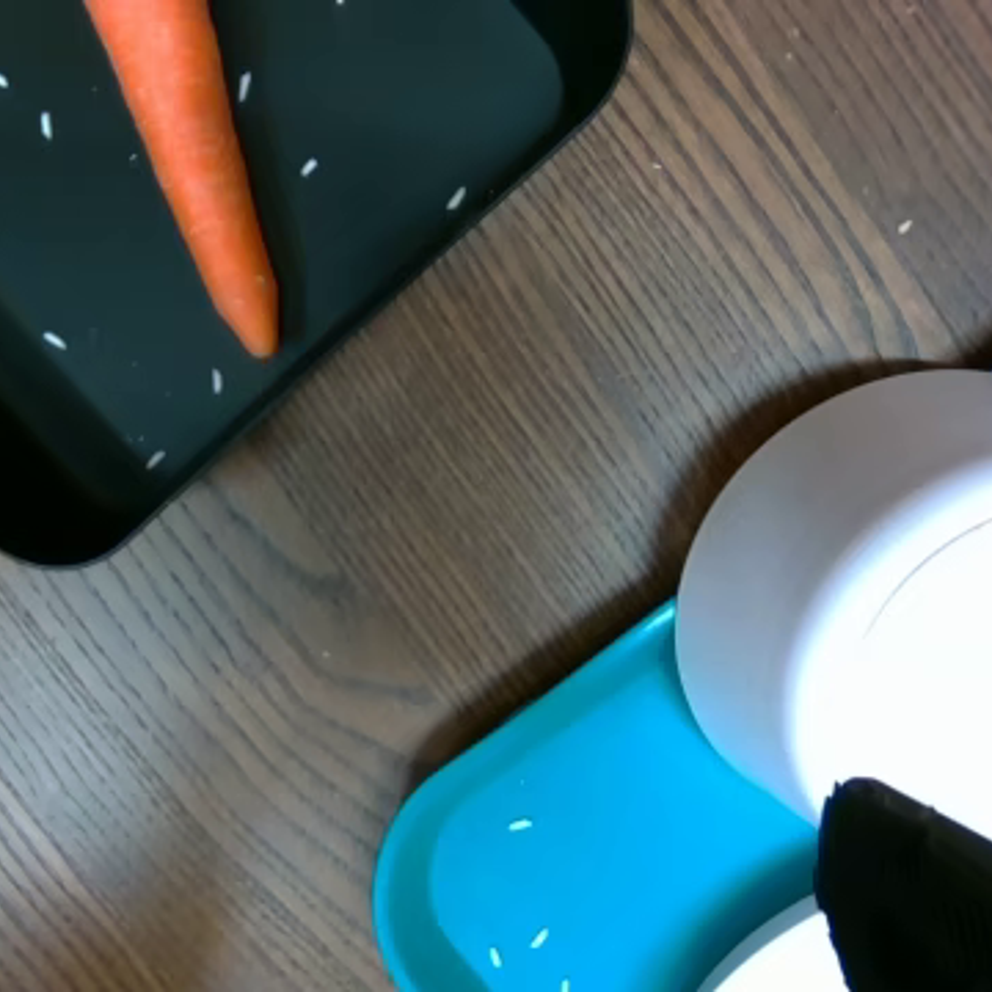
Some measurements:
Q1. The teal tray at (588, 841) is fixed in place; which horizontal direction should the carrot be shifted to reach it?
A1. right

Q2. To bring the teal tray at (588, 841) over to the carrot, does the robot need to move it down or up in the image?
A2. up

